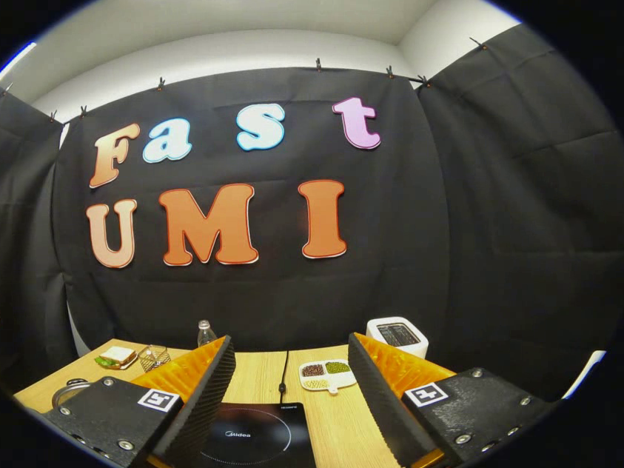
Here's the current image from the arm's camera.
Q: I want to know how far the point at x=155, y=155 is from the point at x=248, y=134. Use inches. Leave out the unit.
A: 16.5
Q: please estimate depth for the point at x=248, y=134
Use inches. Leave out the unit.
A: 33.2
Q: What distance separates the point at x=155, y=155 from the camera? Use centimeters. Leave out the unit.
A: 79.1
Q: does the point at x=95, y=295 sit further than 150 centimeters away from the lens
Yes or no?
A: No
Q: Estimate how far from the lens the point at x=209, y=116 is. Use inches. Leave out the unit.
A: 32.6
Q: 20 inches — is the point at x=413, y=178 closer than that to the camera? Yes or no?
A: No
